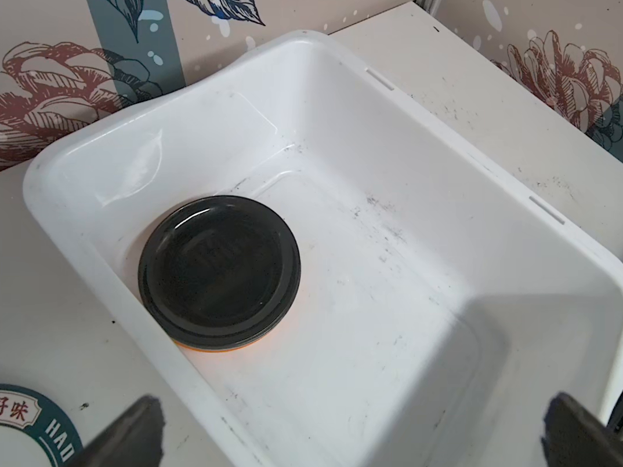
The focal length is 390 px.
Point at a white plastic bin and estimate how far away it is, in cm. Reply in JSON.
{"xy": [465, 309], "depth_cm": 45.5}
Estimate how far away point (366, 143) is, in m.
0.455
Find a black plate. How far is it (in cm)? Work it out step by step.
Location: (221, 258)
Endpoints: (171, 212), (269, 329)
Apparent span = √((269 - 171)² + (329 - 212)²) = 153 px
Real span ≈ 15.1 cm
Depth = focal length · real span / apparent span = 390 · 15.1 / 153 = 38.5 cm
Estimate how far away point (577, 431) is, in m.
0.082
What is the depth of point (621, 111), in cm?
70.9
